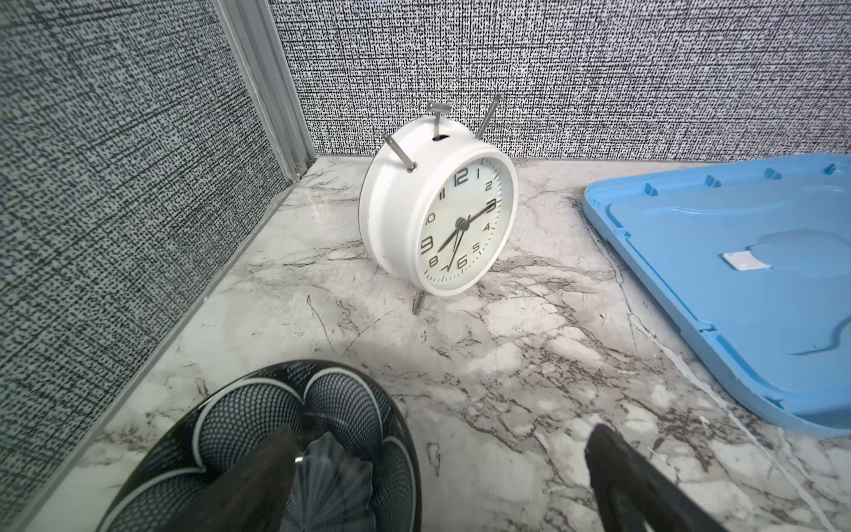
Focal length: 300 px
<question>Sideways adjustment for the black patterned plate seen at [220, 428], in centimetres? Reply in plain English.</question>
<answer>The left/right displacement of the black patterned plate seen at [220, 428] relative to the tool tip is 9.9 centimetres to the left.</answer>
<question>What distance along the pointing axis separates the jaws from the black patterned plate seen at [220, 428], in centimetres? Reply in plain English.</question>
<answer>The axial distance from the jaws to the black patterned plate seen at [220, 428] is 3.2 centimetres.</answer>
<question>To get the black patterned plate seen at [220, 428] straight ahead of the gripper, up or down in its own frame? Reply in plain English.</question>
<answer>In the tool frame, pointing straight at the black patterned plate seen at [220, 428] requires the gripper to move down.</answer>
